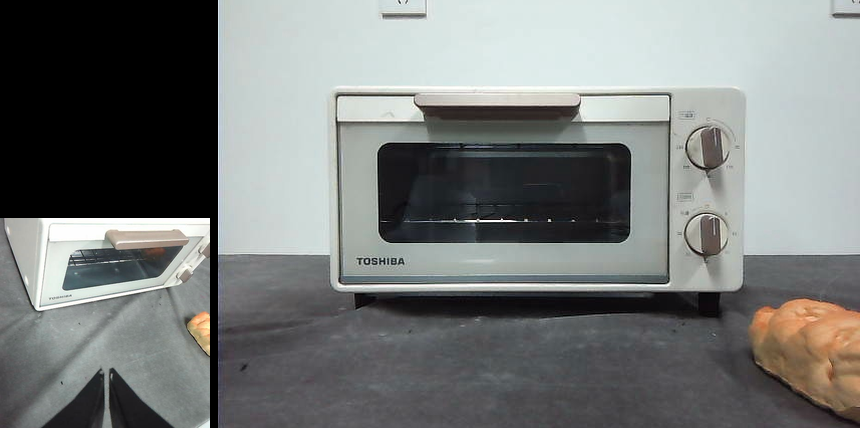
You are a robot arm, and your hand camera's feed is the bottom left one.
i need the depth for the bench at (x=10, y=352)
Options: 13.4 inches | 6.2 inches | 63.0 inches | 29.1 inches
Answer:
13.4 inches
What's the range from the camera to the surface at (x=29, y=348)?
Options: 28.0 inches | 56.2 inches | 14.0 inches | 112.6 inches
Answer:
14.0 inches
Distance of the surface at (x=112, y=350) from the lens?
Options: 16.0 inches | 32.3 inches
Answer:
16.0 inches
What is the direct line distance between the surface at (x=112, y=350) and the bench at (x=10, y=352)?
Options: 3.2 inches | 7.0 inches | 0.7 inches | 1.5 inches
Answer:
7.0 inches
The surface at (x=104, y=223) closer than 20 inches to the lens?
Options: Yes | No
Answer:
Yes
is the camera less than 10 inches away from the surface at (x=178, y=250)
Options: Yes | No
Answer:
No
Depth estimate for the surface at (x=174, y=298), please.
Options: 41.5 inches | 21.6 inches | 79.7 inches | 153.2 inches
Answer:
21.6 inches
